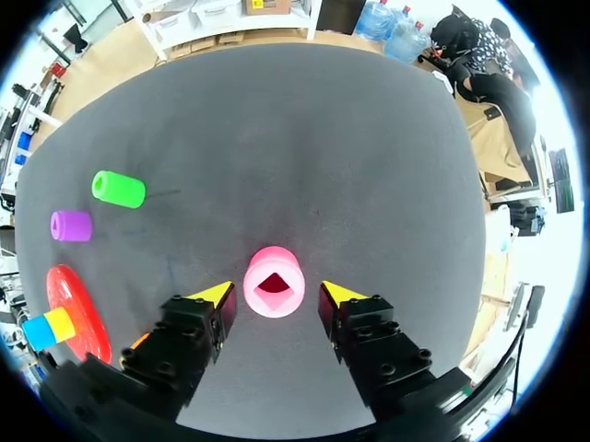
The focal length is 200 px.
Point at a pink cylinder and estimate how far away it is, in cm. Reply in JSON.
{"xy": [263, 278], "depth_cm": 10.2}
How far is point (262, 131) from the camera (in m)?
0.164
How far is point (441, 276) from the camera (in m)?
0.162
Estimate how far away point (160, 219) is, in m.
0.154
